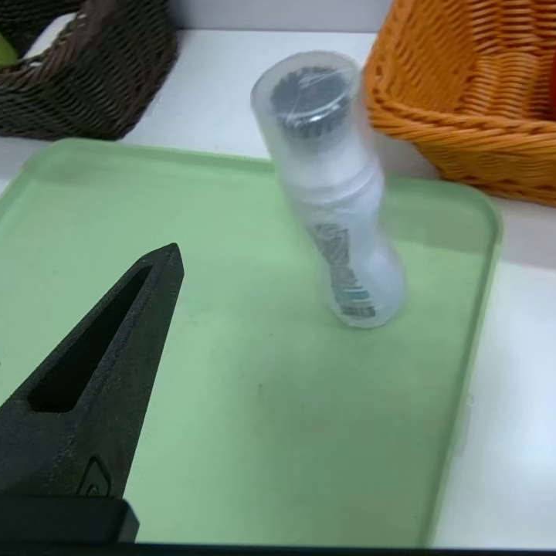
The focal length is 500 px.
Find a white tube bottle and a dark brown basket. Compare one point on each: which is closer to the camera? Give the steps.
White tube bottle: pixel (309, 106), depth ~ 16.6 cm
Dark brown basket: pixel (75, 91), depth ~ 36.0 cm
Compare the depths: 16.6 < 36.0
Closer to the camera: white tube bottle
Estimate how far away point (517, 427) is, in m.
0.24
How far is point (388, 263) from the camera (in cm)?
24.7
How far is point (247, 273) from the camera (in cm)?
32.5
